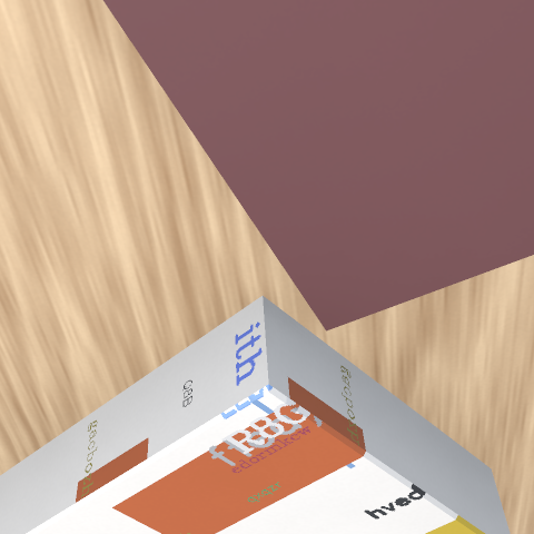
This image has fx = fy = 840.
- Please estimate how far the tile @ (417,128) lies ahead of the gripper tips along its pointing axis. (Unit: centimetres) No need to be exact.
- 5 centimeters
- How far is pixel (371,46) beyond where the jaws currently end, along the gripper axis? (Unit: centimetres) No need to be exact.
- 5 centimeters
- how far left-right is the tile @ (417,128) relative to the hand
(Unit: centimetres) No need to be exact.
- 2 centimeters right
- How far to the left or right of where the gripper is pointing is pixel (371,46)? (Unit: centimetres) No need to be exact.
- 1 centimeter right
